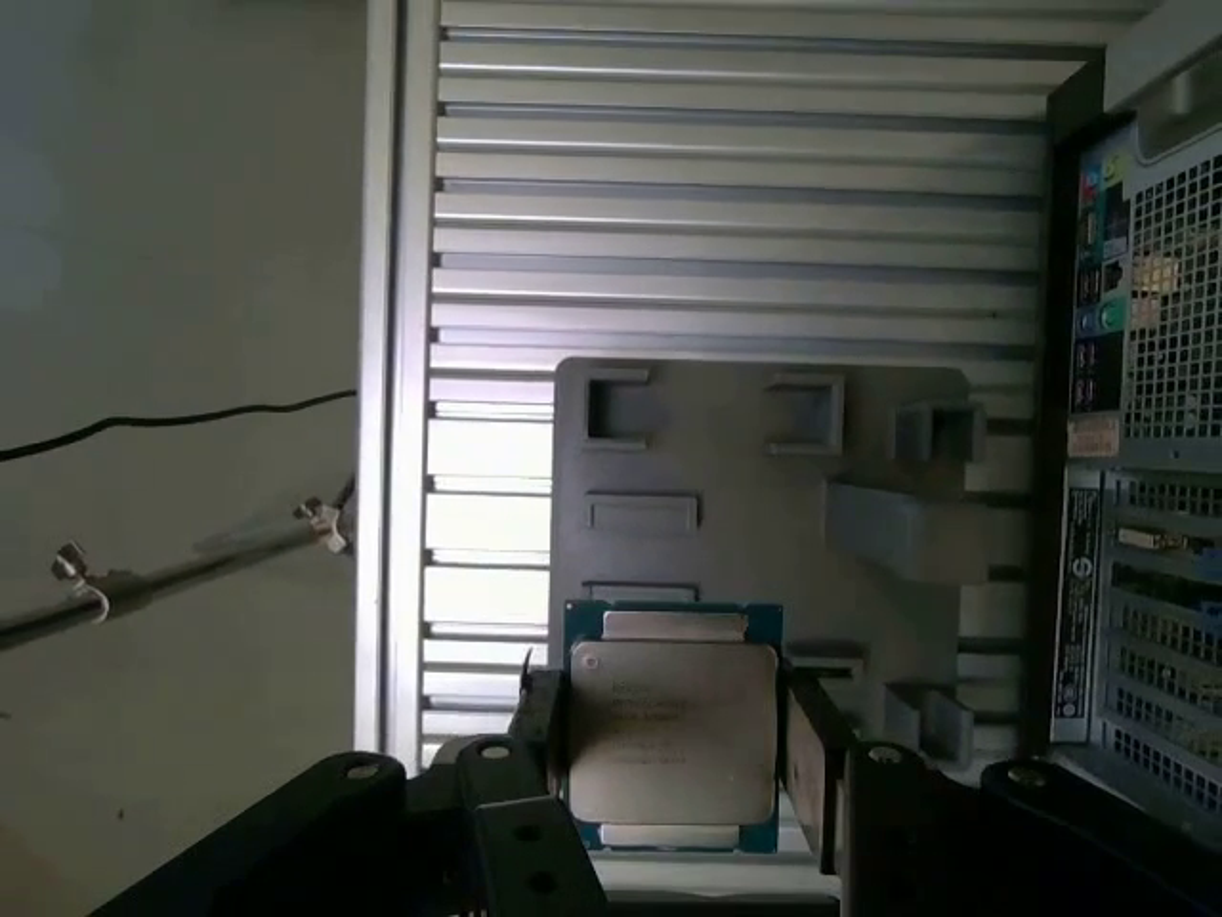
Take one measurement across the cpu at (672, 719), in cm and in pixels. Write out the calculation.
True span ≈ 5.0 cm
Edges: (670, 848), (674, 603)
Span in pixels = √((674 − 670)² + (848 − 603)²) = 245 px
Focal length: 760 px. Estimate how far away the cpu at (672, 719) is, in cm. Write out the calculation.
Distance from the camera = focal length × true span ÷ span in pixels = 760 × 5.0 ÷ 245 = 15.5 cm
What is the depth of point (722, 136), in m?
0.398
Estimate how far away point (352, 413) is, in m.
1.255
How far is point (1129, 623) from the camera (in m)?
0.359
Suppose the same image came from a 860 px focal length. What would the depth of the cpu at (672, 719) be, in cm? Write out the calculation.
Distance from the camera = focal length × true span ÷ span in pixels = 860 × 5.0 ÷ 245 = 17.6 cm
